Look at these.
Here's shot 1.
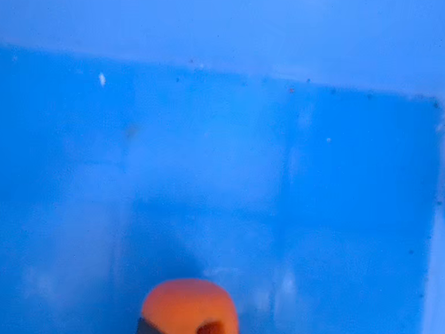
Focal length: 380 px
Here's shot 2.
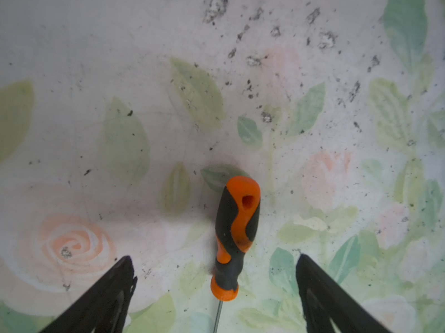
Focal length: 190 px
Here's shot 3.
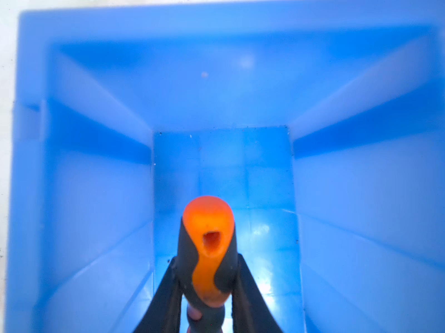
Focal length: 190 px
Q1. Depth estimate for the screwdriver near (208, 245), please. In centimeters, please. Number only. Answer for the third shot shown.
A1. 6.7

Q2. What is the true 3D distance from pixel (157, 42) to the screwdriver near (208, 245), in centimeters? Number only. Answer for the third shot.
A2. 6.9

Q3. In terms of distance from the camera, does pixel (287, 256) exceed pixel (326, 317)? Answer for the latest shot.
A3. Yes.

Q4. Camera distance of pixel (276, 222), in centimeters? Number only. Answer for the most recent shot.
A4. 16.9

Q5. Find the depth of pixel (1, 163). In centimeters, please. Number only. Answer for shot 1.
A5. 9.4

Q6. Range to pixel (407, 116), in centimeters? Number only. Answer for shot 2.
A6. 13.8

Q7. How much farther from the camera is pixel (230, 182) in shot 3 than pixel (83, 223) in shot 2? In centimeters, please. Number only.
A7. 5.1

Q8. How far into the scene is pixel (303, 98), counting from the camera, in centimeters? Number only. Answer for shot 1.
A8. 10.5

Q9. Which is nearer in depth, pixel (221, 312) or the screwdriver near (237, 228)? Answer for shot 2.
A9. screwdriver near (237, 228)

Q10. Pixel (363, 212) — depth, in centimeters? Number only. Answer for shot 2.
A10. 15.1

